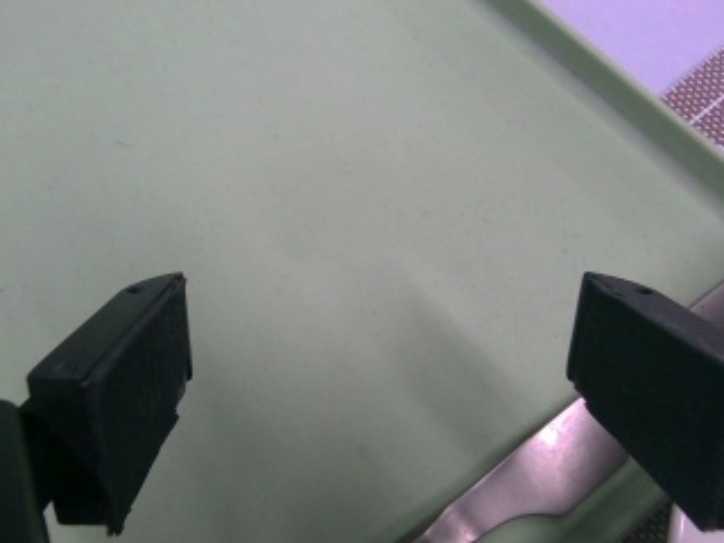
With point column 335, row 331 as zero, what's the depth of point column 297, row 53?
1.0 in
With point column 503, row 492 as zero, what's the depth of point column 406, row 136?
a. 0.6 in b. 0.3 in c. 1.2 in
c. 1.2 in
how far away is point column 451, row 485 from the camera in this shot
a. 5.7 in b. 2.6 in
a. 5.7 in
From where this photo was taken, how far away is the serrated knife @ column 535, row 469?
a. 5.6 in b. 3.1 in c. 1.8 in d. 1.0 in
a. 5.6 in
Tell me how far into the scene point column 263, row 467 sits, measured from the camera.
a. 3.2 in b. 10.7 in c. 5.9 in d. 19.6 in
c. 5.9 in
How far back from the lens is point column 419, row 374?
a. 6.0 in b. 12.3 in c. 2.9 in d. 1.4 in
a. 6.0 in
how far apart point column 335, row 331 and the serrated knife @ column 535, row 469
a. 5.2 in b. 2.8 in c. 18.1 in d. 9.7 in
b. 2.8 in
Using depth, how far is point column 419, row 374 from point column 503, row 492?
a. 0.3 in b. 1.6 in c. 0.7 in
b. 1.6 in
